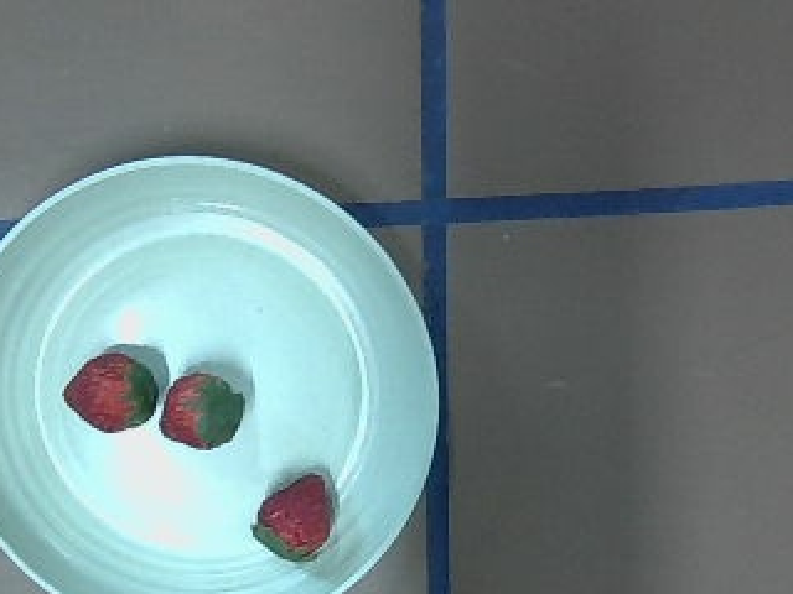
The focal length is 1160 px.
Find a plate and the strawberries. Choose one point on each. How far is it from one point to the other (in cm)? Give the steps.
Plate: at (254, 273), depth ≈ 46.9 cm
Strawberries: at (110, 392), depth ≈ 45.3 cm
Difference across the image ≈ 7.4 cm
Depth difference = 46.9 - 45.3 = 1.6 cm
Distance = √(difference across the image² + depth difference²) = √(7.4² + 1.6²) = 7.6 cm
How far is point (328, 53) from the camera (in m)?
0.452
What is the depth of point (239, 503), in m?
0.492
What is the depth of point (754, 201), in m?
0.464
